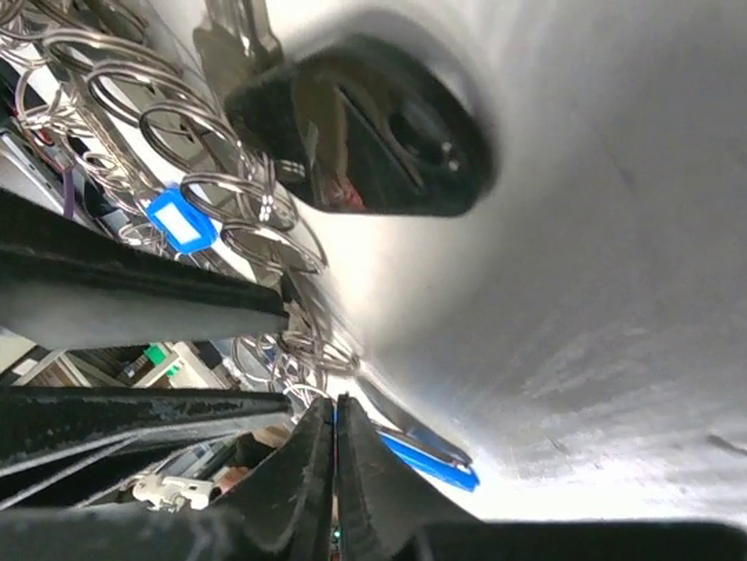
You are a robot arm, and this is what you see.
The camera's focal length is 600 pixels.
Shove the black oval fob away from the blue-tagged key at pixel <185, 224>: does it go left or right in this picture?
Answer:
right
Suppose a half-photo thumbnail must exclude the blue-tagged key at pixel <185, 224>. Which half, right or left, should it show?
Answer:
right
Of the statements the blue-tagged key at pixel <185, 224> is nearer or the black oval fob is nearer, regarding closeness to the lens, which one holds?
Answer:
the black oval fob is nearer
